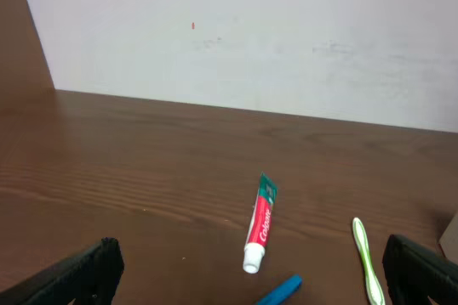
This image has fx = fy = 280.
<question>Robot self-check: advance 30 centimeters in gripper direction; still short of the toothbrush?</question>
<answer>No</answer>
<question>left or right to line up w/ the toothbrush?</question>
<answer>Easy: right.</answer>
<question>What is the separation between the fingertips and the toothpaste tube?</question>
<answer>Distance is 21.4 centimeters.</answer>
